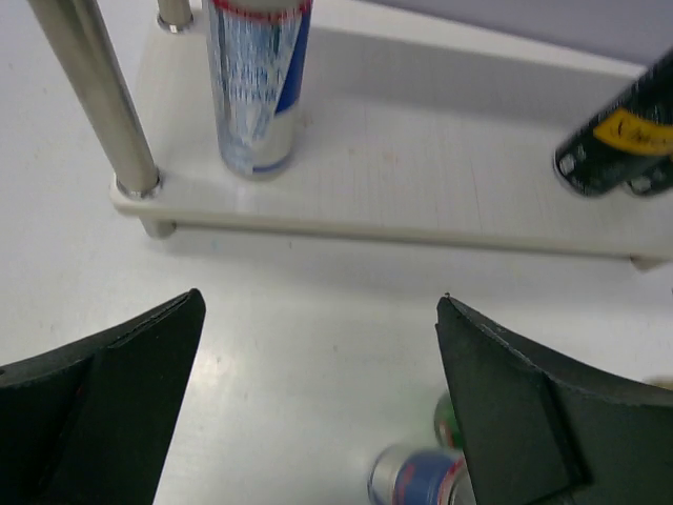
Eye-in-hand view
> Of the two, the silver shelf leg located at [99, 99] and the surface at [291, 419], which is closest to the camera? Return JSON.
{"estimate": "silver shelf leg located at [99, 99]"}
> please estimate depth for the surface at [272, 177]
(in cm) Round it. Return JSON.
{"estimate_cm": 30}
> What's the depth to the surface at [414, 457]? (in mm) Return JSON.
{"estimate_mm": 243}
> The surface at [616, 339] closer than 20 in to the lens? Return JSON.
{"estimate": true}
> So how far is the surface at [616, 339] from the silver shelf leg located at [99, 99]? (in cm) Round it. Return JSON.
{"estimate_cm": 44}
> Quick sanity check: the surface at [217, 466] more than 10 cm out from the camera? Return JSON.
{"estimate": true}
